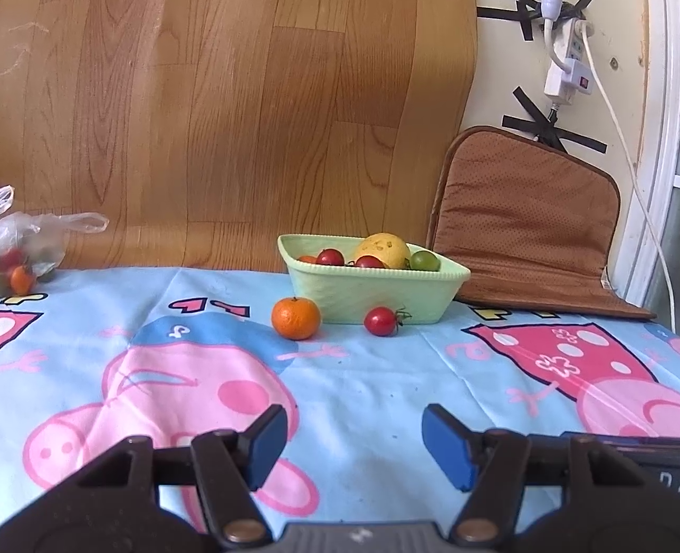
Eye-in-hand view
**Question:** What is the depth value of the spot at [509, 330]?
**Answer:** 36.7 cm

**Question:** The spot at [469, 311] or the spot at [156, 428]: which one is nearer the camera?
**Answer:** the spot at [156, 428]

**Question:** How far back from the lens is the spot at [126, 395]?
**Answer:** 19.9 cm

**Question:** From where this photo was taken, how far away is the spot at [421, 402]?
**Answer:** 23.3 cm

